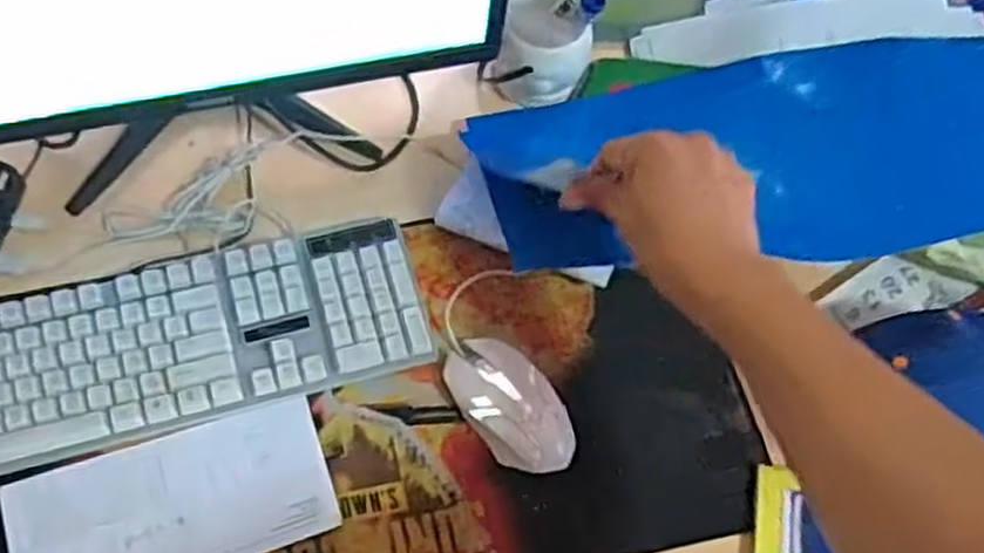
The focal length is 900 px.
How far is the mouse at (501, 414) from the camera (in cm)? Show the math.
Edges: (461, 340), (558, 472)
Actual size ≈ 12.2 cm
Apparent size = √((558 − 461)² + (472 − 340)²) = 164 px
Distance from the camera = focal length × actual size / apparent size = 900 × 12.2 / 164 = 67.0 cm
